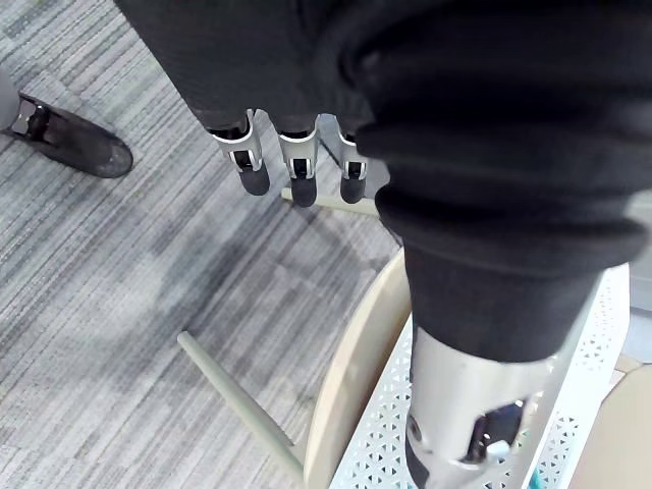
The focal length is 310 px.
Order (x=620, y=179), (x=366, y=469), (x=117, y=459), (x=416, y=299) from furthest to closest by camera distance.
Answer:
(x=117, y=459), (x=366, y=469), (x=416, y=299), (x=620, y=179)

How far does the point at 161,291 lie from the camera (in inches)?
21.72

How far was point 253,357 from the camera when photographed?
0.687m

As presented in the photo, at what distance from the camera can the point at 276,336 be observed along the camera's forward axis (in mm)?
716

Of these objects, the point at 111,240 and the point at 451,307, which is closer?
the point at 451,307

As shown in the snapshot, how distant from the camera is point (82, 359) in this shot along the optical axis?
50.0 centimetres

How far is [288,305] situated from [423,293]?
2.206ft

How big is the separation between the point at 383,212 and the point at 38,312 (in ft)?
1.990

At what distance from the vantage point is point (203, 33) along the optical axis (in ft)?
0.209

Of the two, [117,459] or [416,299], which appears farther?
[117,459]

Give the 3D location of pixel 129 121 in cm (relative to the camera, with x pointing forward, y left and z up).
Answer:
(48.4, 32.1, 20.7)

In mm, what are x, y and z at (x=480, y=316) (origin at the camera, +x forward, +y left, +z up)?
(61, -29, -13)

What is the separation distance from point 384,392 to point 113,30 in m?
0.614

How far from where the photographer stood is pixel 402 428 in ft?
0.829

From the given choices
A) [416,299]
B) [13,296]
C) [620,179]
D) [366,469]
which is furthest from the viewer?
[13,296]

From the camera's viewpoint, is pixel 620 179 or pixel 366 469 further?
pixel 366 469

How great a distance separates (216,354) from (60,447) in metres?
0.272

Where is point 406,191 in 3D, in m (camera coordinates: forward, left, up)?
(0.062, -0.015, 0.013)

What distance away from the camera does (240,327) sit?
2.149 ft

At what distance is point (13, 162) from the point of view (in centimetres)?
41.6

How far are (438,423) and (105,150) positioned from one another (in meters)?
0.559

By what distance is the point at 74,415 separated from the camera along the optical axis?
0.506 meters

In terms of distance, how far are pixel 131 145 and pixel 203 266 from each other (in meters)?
0.231
